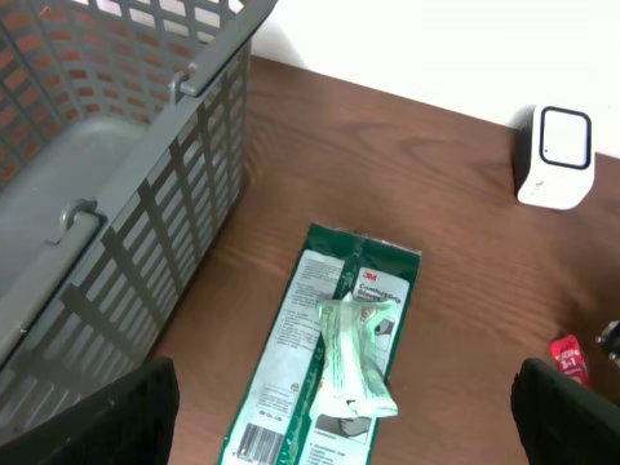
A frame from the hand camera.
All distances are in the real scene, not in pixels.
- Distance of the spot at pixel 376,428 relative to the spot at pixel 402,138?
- They're about 39.4cm apart.
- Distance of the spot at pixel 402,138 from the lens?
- The spot at pixel 402,138 sits about 61.1cm away.
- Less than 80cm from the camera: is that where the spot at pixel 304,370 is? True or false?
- true
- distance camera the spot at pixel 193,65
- 25.3cm from the camera.
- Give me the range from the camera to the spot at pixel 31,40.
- I'd say 44.8cm.
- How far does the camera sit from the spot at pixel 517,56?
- Estimated at 54.5cm.
